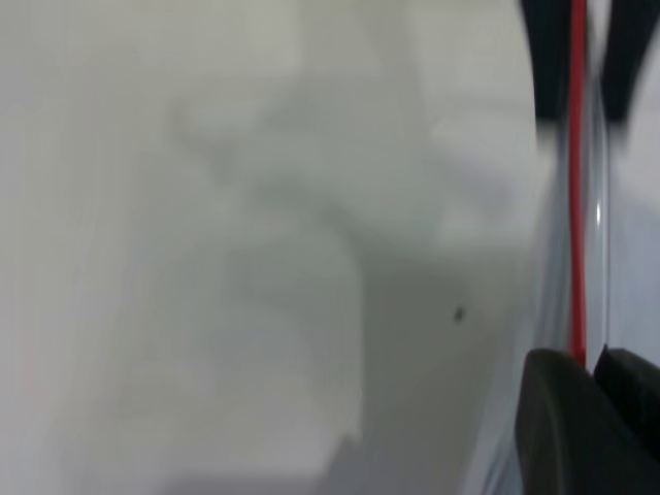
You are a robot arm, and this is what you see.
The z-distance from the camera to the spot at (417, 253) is thirty centimetres.
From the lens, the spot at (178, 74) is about thirty-one centimetres away.
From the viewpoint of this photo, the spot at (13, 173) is twenty-eight centimetres away.
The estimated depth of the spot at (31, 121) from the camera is twenty-nine centimetres.
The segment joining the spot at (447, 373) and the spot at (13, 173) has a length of twenty-one centimetres.
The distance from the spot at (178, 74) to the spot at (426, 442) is twenty-one centimetres.
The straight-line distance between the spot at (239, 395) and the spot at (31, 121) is sixteen centimetres.
